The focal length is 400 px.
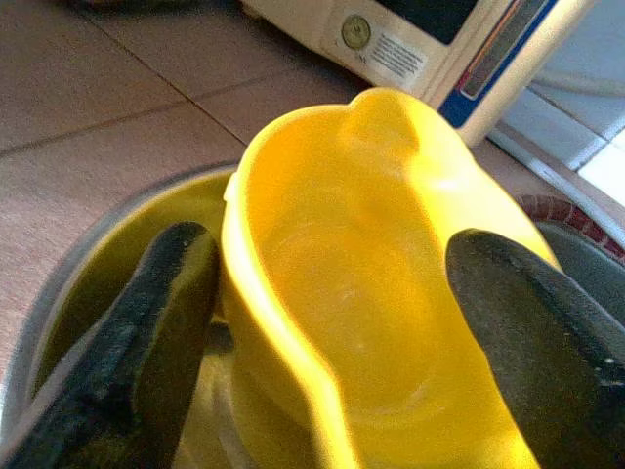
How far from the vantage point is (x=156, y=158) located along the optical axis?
175mm

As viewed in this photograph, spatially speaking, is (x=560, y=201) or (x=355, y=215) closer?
(x=355, y=215)

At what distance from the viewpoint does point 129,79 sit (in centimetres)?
20.2

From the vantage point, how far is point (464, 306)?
0.319ft

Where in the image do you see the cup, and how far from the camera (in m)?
(371, 254), 0.147 m

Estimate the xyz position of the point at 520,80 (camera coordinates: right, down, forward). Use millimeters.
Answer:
(115, -87, 218)

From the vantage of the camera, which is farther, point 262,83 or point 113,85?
point 262,83

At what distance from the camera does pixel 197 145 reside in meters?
0.191

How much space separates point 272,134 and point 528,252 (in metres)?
0.066

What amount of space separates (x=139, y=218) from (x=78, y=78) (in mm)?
111

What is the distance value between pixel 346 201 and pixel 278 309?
81mm

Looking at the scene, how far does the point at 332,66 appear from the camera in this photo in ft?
0.948

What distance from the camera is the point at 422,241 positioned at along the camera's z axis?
5.71 inches

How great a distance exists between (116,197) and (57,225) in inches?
0.94

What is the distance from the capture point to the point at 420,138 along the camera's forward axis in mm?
143

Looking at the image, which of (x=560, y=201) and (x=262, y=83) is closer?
(x=262, y=83)

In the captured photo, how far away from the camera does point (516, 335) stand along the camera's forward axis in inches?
3.05

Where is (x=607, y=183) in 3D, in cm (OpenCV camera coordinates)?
(26.6, -4.8, 35.6)
